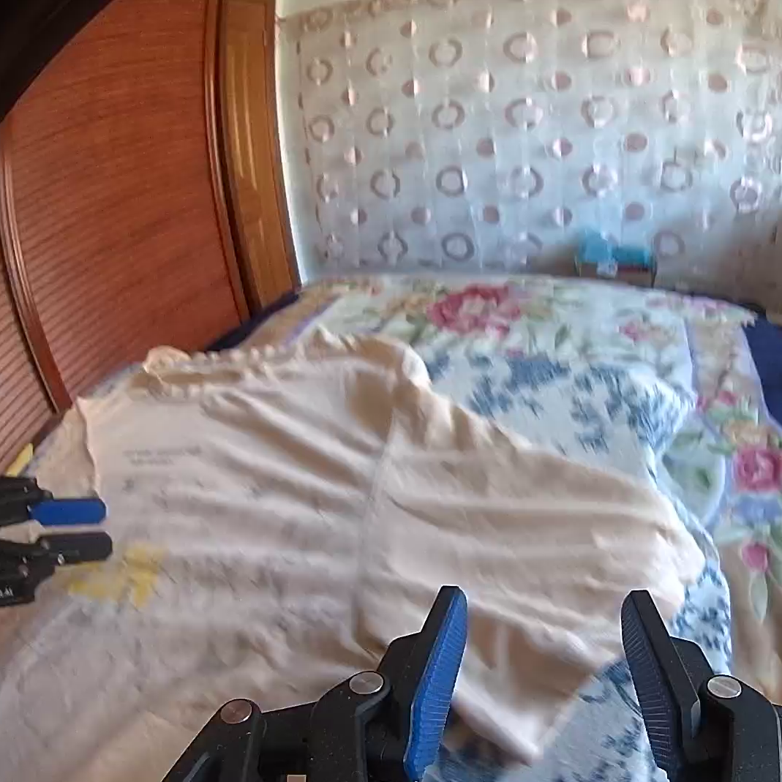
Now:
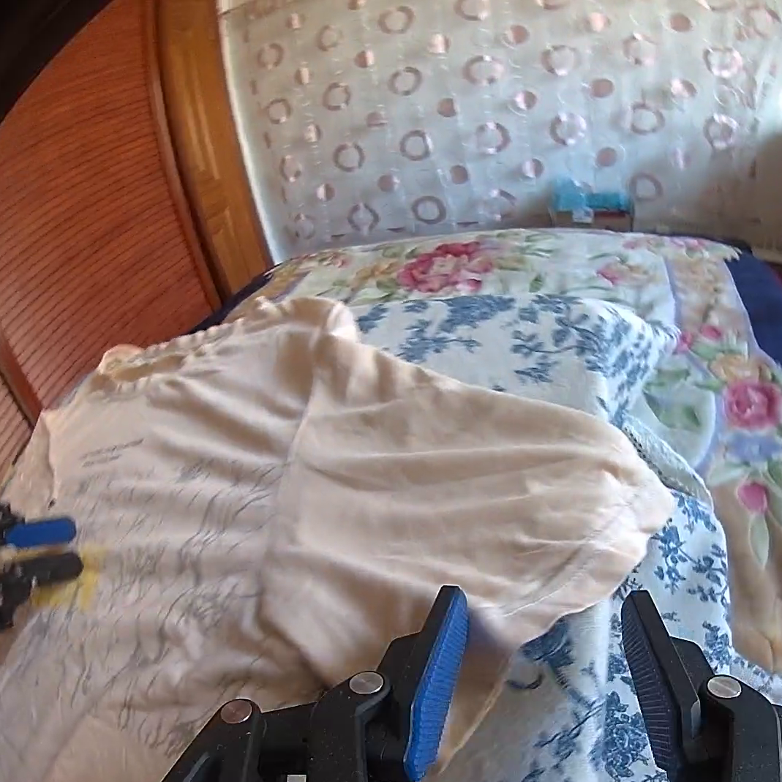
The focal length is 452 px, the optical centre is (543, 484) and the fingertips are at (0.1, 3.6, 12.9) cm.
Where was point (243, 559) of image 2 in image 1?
[335, 580]
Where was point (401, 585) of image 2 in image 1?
[495, 615]
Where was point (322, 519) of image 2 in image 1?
[412, 551]
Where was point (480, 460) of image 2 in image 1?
[554, 515]
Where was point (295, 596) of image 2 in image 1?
[395, 618]
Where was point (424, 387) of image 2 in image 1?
[501, 444]
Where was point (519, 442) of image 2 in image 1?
[587, 503]
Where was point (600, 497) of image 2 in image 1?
[652, 553]
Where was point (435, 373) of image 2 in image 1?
[508, 432]
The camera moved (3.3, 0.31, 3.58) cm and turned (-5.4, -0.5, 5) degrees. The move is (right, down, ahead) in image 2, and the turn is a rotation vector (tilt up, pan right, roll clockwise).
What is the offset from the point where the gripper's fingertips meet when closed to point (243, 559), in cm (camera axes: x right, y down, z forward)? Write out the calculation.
Same point in image 1: (335, 580)
Lens distortion: too large to triangulate
Estimated depth ≈ 15.2 cm
Right of the camera ≈ -12.1 cm
Down from the camera ≈ 3.0 cm
Offset = (right, down, depth) - fingertips = (-12.1, 3.0, 15.2) - (0.1, 3.6, 12.9) = (-12.2, -0.6, 2.3) cm
Would closing now pinch that exact spot? no
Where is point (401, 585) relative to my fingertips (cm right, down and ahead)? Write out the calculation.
Same point in image 1: (495, 615)
Lens distortion: small
With the camera's turn undone = (495, 615) rotated by (5.4, 0.5, -5) degrees = (510, 573)
Disparity in x = 510 - 401 = 109 px
Pixels from centre = 510 - 543 = -33 px
Depth = (focal length × move right - pixels from centre × move ahead) / disparity = (452 × 3.3 - (-33) × 3.58) / 109 = (1491.6 - (-118.14)) / 109 = 1609.74 / 109 = 14.8 cm
Right of the camera ≈ -4.9 cm
Down from the camera ≈ 3.5 cm
Offset = (right, down, depth) - fingertips = (-4.9, 3.5, 14.8) - (0.1, 3.6, 12.9) = (-5.0, -0.1, 1.9) cm
Would closing now pinch that exact spot? no
